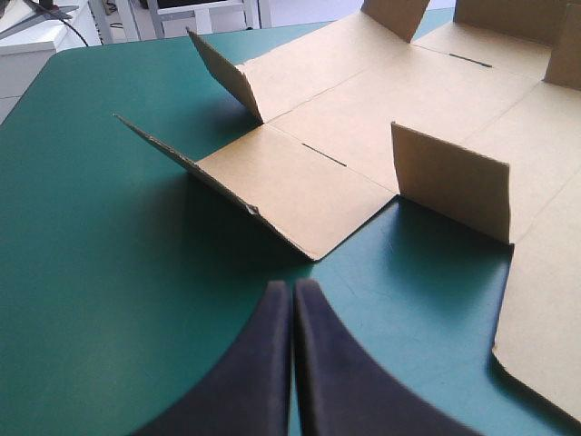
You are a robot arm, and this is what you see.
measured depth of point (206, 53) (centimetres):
51
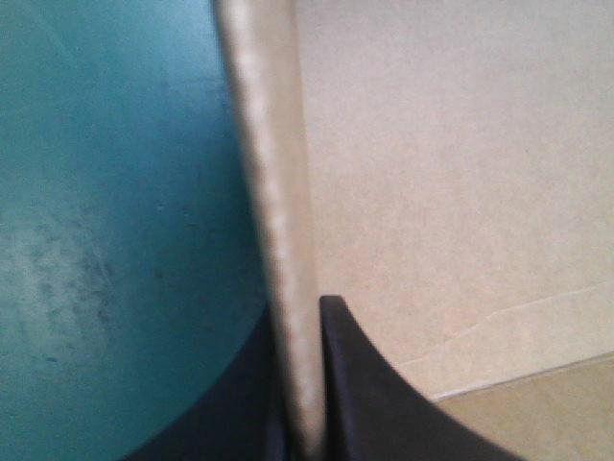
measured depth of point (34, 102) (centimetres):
17
